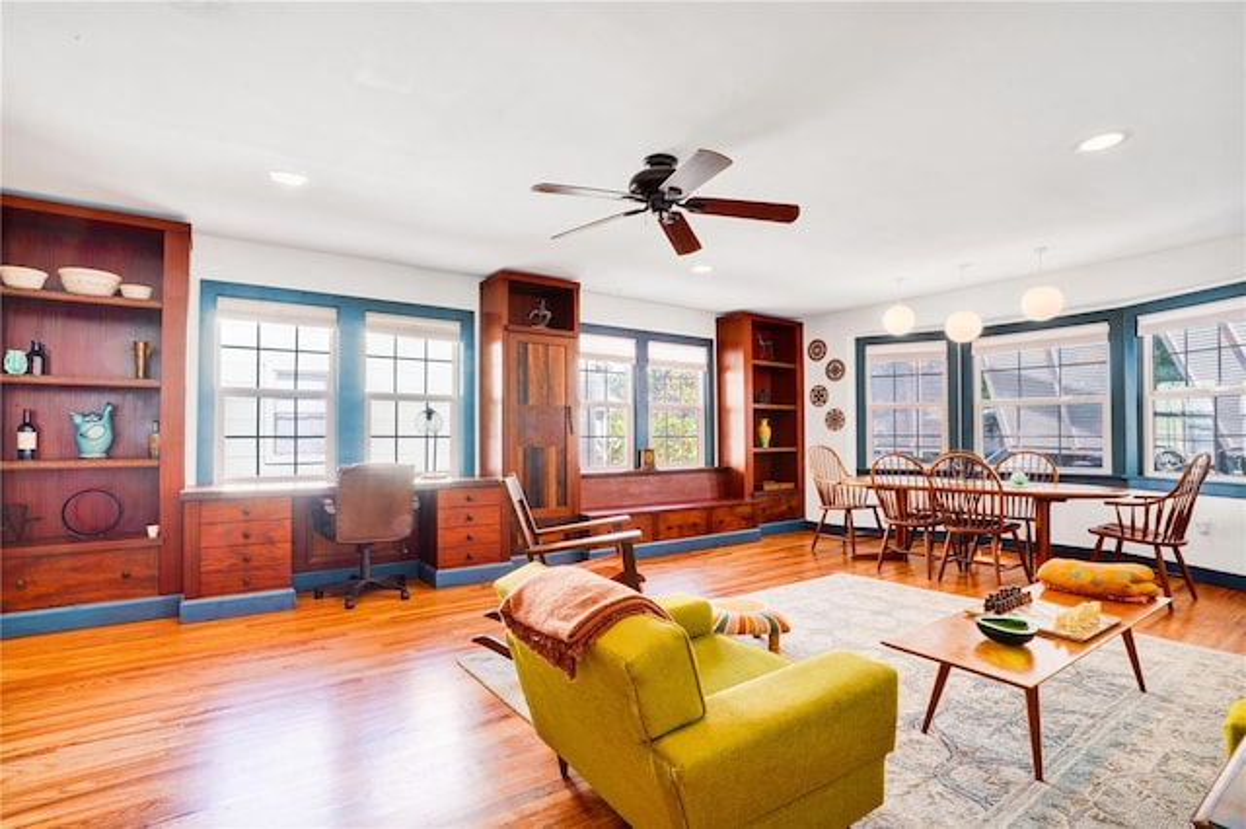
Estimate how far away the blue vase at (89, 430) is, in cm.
394.1
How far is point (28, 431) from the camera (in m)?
3.748
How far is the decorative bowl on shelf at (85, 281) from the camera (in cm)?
380.5
